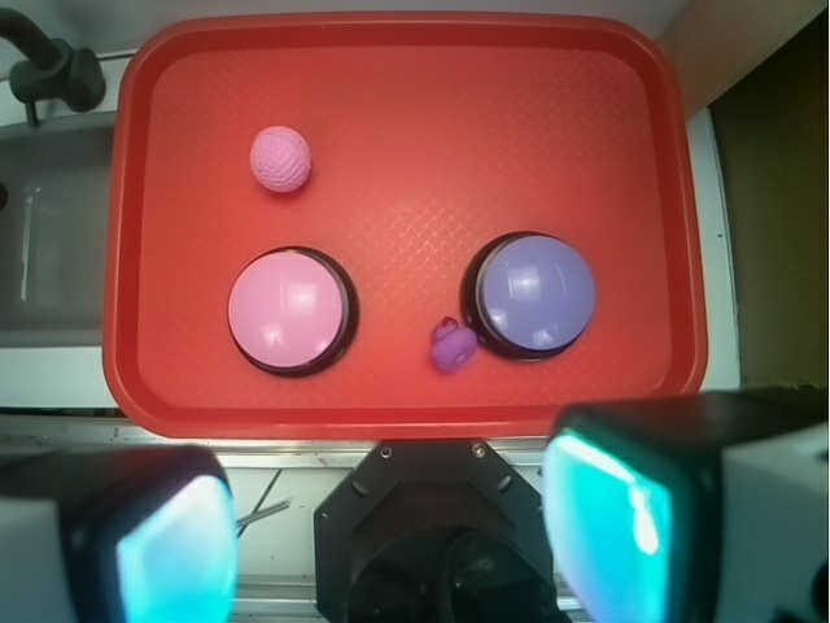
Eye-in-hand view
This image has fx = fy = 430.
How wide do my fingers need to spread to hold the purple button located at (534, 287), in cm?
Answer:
7.5cm
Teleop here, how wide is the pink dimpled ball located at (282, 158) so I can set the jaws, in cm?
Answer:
3.9cm
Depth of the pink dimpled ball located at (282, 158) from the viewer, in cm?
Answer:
27.1cm
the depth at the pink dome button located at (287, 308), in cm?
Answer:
25.7cm
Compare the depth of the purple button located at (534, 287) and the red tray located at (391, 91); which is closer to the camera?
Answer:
the purple button
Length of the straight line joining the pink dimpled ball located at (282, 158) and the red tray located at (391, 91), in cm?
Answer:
10.4cm
